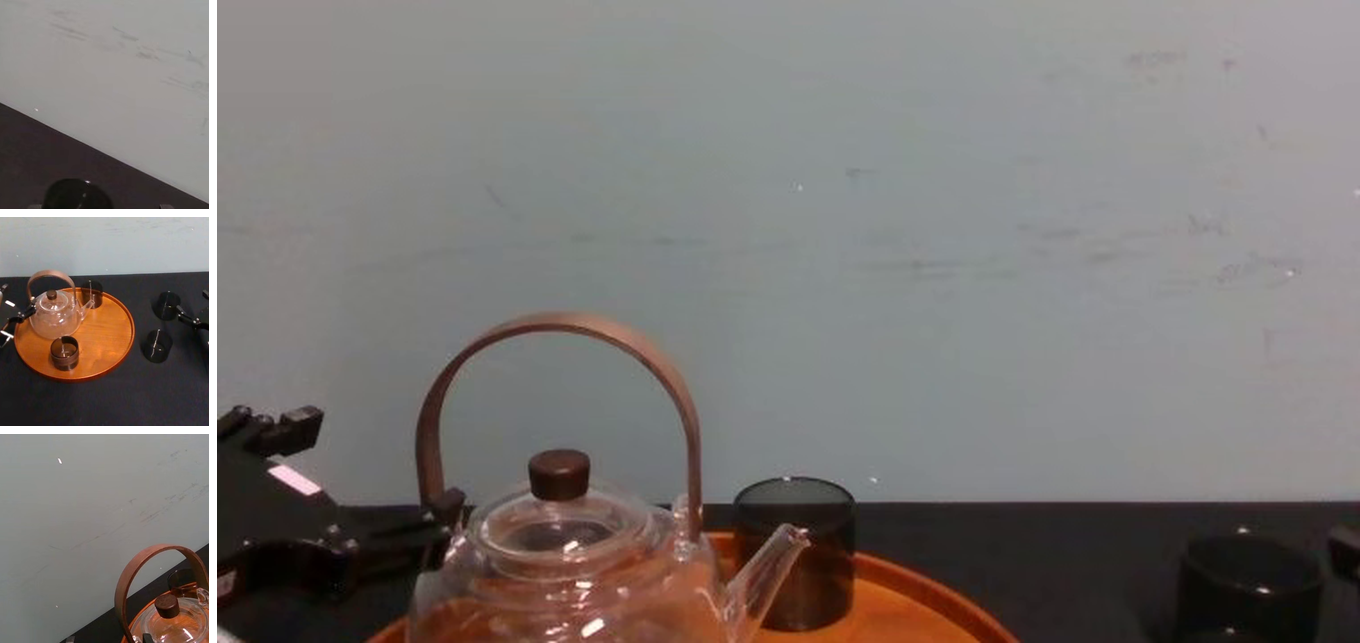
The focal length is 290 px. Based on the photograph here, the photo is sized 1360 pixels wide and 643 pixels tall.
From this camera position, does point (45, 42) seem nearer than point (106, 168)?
No

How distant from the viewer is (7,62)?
49.8 centimetres

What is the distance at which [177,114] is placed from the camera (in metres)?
0.42

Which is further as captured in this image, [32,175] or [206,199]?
[206,199]

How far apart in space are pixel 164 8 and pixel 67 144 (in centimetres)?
24.3

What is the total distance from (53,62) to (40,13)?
0.08 metres

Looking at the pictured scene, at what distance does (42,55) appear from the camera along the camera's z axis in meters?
0.47

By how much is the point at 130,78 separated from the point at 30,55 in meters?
0.17

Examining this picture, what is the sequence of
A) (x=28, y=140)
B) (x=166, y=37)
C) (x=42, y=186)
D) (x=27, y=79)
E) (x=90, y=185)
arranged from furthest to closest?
1. (x=27, y=79)
2. (x=28, y=140)
3. (x=166, y=37)
4. (x=42, y=186)
5. (x=90, y=185)

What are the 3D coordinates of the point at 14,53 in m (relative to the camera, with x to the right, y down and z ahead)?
(-0.153, -0.085, 0.490)

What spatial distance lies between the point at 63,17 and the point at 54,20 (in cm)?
1.6

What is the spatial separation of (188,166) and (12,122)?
28.6cm

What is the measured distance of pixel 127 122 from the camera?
1.482 feet

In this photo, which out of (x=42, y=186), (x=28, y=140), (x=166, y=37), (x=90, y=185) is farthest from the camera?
(x=28, y=140)

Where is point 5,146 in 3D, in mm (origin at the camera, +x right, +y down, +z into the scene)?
(-141, 60, 401)

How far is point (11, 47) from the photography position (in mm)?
488

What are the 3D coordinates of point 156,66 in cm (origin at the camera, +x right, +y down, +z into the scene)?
(7.3, -5.3, 41.6)

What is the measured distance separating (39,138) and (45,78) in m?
0.10

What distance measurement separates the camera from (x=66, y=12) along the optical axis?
441 millimetres

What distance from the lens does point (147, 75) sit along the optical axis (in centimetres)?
42.3

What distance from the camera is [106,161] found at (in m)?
0.45

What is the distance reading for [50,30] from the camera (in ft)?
1.50

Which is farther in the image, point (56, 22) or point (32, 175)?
point (56, 22)
